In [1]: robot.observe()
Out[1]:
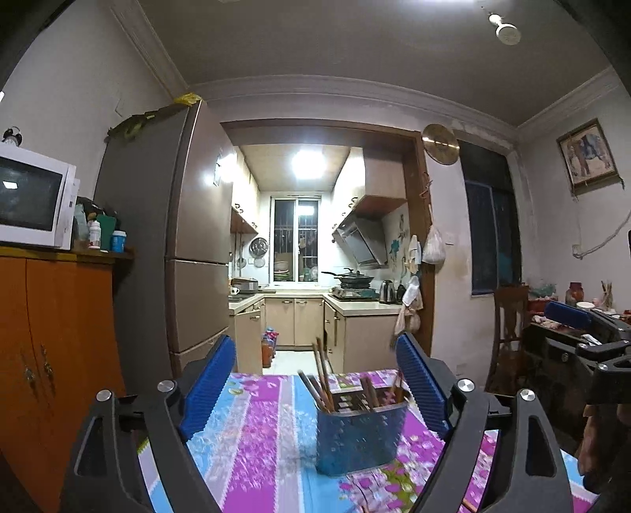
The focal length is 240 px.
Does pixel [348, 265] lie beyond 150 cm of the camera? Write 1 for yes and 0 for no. 1
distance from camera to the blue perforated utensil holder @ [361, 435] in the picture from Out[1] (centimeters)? 29 cm
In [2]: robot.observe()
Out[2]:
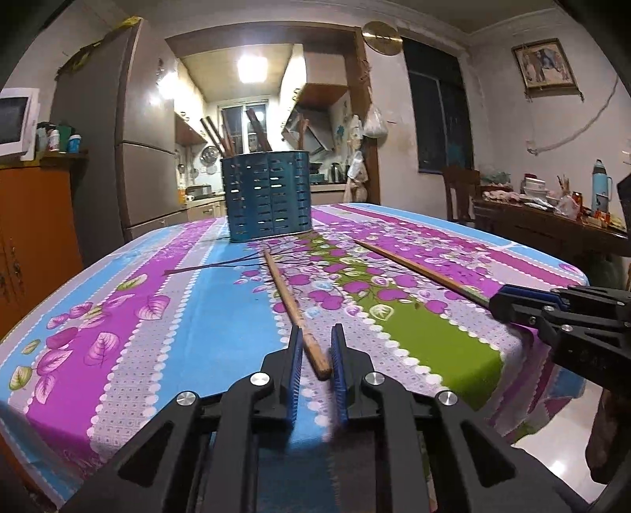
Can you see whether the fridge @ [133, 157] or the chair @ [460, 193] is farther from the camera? the chair
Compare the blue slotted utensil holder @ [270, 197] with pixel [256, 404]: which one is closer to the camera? pixel [256, 404]
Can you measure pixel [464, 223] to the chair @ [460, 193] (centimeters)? 26 cm
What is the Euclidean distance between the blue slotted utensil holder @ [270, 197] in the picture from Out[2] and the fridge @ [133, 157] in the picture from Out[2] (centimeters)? 82 cm
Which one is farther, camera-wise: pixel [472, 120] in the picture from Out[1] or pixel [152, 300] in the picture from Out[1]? pixel [472, 120] in the picture from Out[1]
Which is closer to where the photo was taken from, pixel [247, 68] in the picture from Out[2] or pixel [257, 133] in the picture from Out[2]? pixel [257, 133] in the picture from Out[2]
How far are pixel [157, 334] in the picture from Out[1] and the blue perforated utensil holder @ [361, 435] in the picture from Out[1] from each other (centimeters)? 81 cm
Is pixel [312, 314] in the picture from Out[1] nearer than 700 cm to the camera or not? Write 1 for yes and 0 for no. 1
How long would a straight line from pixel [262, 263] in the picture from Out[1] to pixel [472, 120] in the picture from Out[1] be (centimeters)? 325 cm
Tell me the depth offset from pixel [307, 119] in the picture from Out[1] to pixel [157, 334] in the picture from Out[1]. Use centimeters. -73 cm
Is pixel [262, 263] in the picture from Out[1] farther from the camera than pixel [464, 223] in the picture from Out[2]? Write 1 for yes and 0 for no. 1
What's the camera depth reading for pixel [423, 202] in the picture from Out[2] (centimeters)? 172 cm
